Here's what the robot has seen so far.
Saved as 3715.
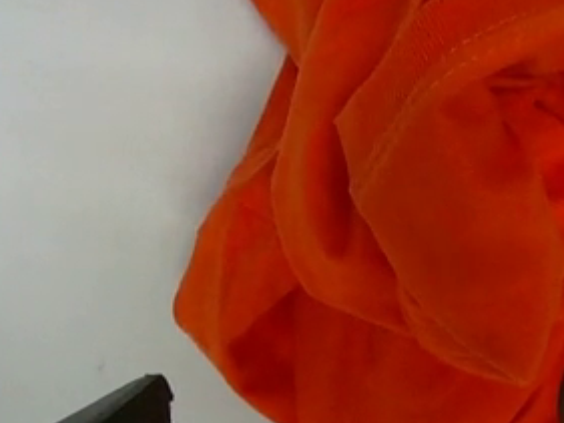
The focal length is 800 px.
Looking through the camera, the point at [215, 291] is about 10.0 in away.
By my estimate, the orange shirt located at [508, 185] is 6.9 in from the camera.
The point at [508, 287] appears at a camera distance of 6.8 in.
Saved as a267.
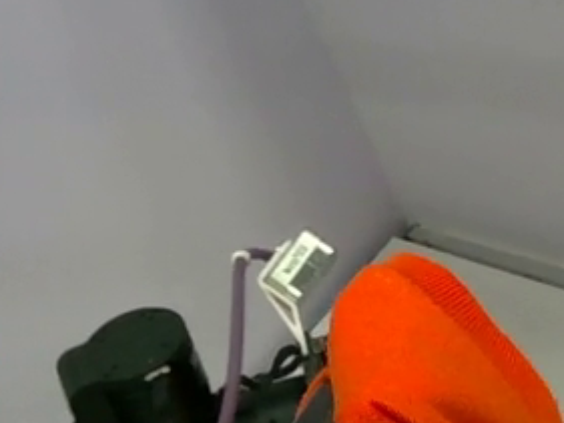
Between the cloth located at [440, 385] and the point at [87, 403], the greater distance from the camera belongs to the point at [87, 403].
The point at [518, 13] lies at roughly 29.0 in from the camera.
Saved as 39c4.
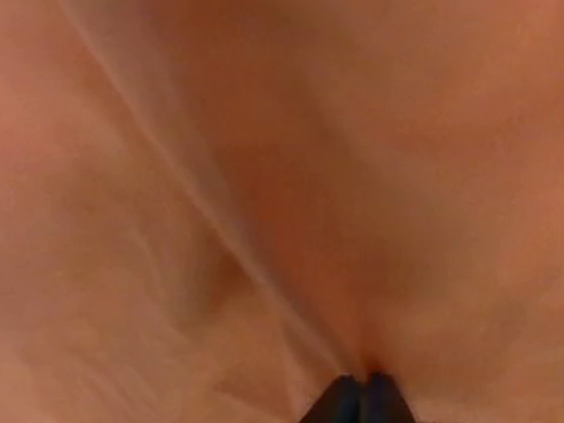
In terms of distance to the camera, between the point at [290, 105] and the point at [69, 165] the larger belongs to the point at [69, 165].
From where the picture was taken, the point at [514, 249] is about 5.1 in away.
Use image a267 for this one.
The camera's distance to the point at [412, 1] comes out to 32.5 in.
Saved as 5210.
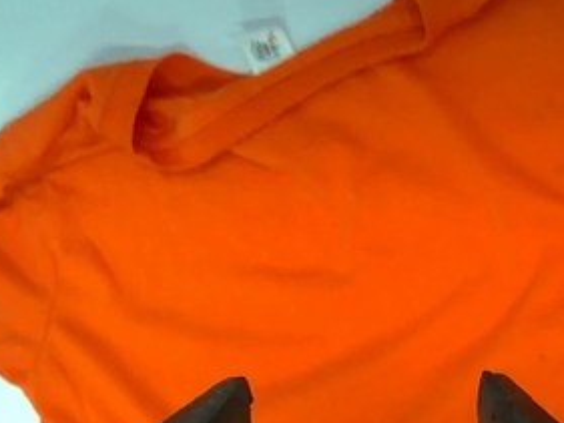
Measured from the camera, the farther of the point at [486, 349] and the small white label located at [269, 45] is the small white label located at [269, 45].
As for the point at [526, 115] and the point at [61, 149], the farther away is the point at [61, 149].
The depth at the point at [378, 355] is 16.2 in.
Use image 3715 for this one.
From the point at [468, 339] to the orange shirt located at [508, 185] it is 1.4 in.
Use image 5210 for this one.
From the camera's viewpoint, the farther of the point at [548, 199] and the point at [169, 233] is the point at [169, 233].
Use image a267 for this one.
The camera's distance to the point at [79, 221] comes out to 32.4 in.
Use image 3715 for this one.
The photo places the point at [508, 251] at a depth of 6.7 in.
